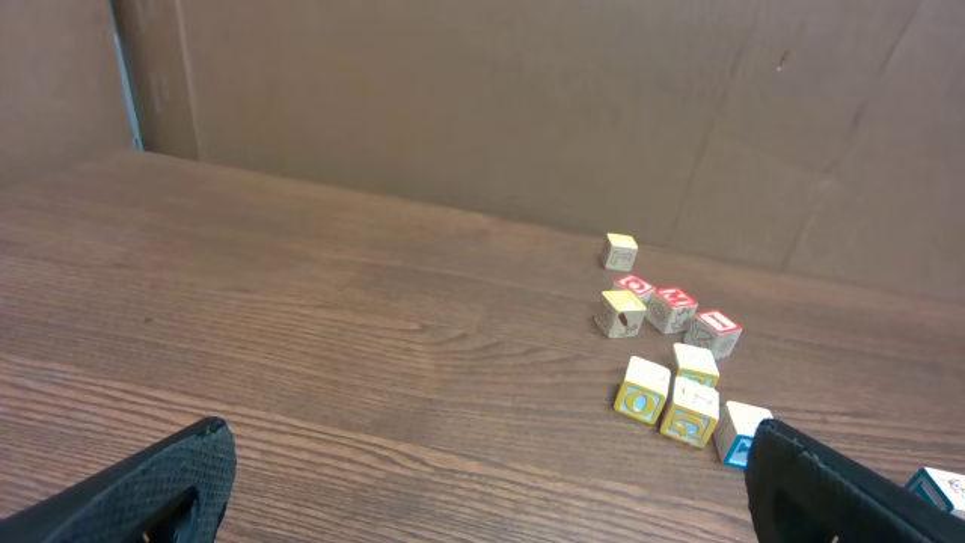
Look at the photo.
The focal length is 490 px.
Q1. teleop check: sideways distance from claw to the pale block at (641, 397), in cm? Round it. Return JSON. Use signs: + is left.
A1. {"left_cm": -11}

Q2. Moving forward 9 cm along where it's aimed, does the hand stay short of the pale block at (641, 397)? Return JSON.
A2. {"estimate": true}

